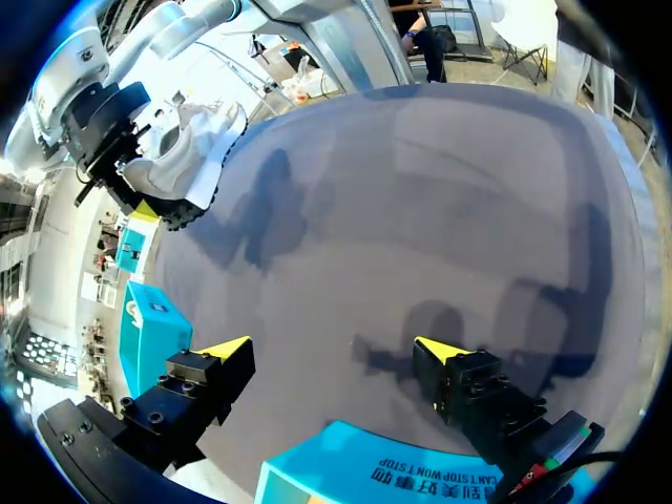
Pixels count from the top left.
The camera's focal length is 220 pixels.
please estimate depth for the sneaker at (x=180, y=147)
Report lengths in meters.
0.192 m.
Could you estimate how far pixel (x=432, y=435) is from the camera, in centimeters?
18.2 cm.
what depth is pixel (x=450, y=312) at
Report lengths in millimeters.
226 mm.
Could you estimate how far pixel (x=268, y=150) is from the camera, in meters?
0.514 m.
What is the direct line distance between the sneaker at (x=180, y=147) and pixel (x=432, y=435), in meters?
0.454 m.
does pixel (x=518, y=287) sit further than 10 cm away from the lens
Yes.
